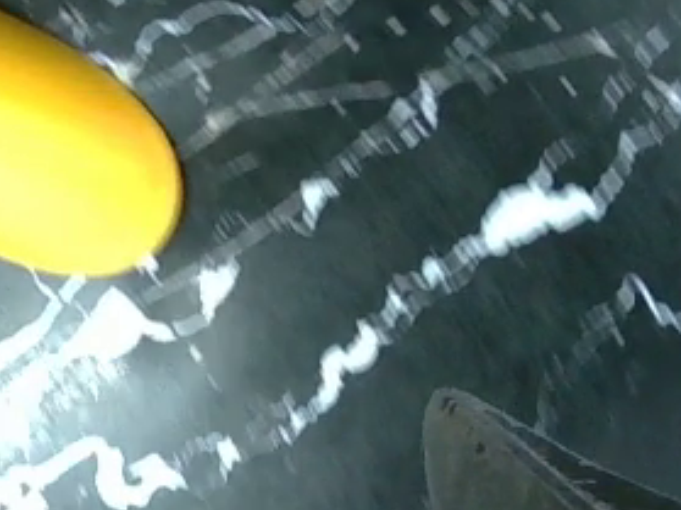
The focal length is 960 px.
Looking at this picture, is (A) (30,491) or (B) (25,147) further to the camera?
(A) (30,491)

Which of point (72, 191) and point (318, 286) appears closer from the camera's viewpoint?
point (72, 191)

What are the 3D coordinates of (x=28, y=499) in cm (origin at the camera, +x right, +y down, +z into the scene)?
(-8.6, 6.8, 25.3)

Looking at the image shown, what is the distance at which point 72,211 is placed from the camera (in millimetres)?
225

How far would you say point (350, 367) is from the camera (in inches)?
9.91

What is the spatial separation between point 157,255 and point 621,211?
0.380ft

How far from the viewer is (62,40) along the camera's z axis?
24.0 centimetres

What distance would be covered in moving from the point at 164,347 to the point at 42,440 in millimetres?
43

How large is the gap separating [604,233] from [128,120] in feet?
0.396

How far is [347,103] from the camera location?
24.4 centimetres

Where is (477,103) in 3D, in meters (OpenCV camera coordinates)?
(0.032, -0.037, 0.245)

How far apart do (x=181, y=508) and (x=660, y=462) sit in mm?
124

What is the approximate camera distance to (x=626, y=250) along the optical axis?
251 mm

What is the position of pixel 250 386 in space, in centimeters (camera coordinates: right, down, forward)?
(-2.4, 3.5, 25.1)

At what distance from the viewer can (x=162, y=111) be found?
24.2 cm

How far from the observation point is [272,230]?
0.247 metres

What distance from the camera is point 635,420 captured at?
0.256 m

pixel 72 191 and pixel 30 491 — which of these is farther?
pixel 30 491

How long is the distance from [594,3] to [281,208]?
89mm

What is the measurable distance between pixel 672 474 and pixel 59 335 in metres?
0.162

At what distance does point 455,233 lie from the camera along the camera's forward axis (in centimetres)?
24.9
